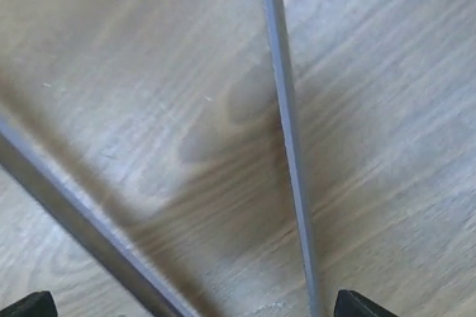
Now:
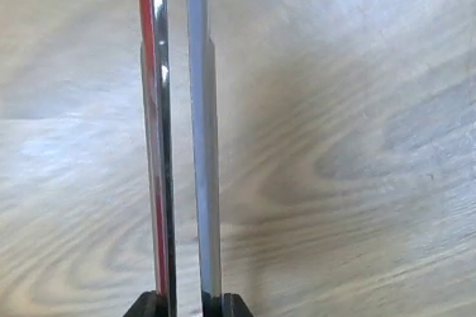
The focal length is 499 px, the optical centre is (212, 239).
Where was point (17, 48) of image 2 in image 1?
out of view
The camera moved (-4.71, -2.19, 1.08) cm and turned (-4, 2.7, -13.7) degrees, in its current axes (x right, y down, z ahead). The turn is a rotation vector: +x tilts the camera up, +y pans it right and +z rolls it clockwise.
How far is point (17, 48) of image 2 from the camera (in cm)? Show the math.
Same point in image 1: out of view, so can't triangulate
Depth by eye ≈ 17.5 cm
